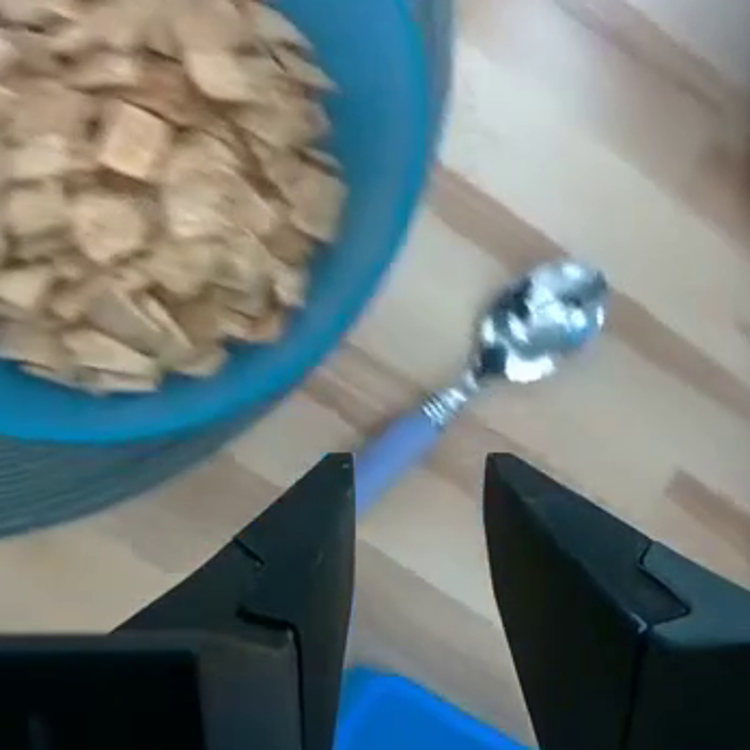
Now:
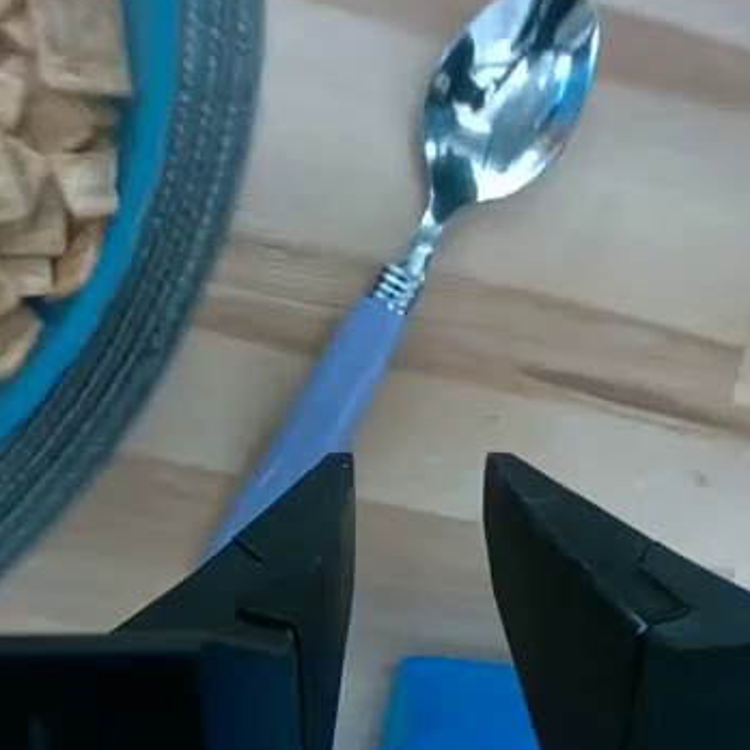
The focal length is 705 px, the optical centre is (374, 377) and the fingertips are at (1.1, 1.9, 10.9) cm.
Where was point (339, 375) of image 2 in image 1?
[383, 452]
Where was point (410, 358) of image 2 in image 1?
[433, 463]
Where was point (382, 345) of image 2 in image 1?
[417, 444]
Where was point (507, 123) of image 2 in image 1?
[539, 340]
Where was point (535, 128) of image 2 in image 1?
[554, 347]
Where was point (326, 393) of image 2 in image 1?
[371, 461]
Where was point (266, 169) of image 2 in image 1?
[381, 312]
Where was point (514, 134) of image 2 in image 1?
[540, 346]
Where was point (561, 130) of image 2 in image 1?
[570, 354]
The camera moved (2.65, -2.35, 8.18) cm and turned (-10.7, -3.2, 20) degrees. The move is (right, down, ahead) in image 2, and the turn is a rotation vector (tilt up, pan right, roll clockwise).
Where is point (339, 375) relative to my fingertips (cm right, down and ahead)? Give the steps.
Same point in image 1: (383, 452)
Lens distortion: small
Corrected for the turn = (383, 452) rotated by (10.7, 3.2, -20) degrees = (424, 308)
Disparity in x = 424 - 339 = 85 px
Pixels from centre = 424 - 374 = 50 px
Depth = (focal length × move right - pixels from centre × move ahead) / disparity = (705 × 2.65 - 50 × 8.18) / 85 = (1868.25 - 409) / 85 = 1459.25 / 85 = 17.2 cm
Right of the camera = (x - centre x) × depth / focal length = (339 - 374) × 17.2 / 705 = -0.9 cm
Down from the camera = (y - centre y) × depth / focal length = (375 - 377) × 17.2 / 705 = 0.0 cm
Offset = (right, down, depth) - fingertips = (-0.9, 0.0, 17.2) - (1.1, 1.9, 10.9) = (-2.0, -1.9, 6.3) cm
Between the fingers? no
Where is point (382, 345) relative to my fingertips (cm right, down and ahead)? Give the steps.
Same point in image 1: (417, 444)
Lens distortion: small
Corrected for the turn = (417, 444) rotated by (10.7, 3.2, -20) degrees = (454, 289)
Disparity in x = 454 - 382 = 72 px
Pixels from centre = 454 - 374 = 80 px
Depth = (focal length × move right - pixels from centre × move ahead) / disparity = (705 × 2.65 - 80 × 8.18) / 72 = (1868.25 - 654.4) / 72 = 1213.85 / 72 = 16.9 cm
Right of the camera = (x - centre x) × depth / focal length = (382 - 374) × 16.9 / 705 = 0.2 cm
Down from the camera = (y - centre y) × depth / focal length = (345 - 377) × 16.9 / 705 = -0.8 cm
Offset = (right, down, depth) - fingertips = (0.2, -0.8, 16.9) - (1.1, 1.9, 10.9) = (-0.9, -2.7, 6.0) cm
Between the fingers? no
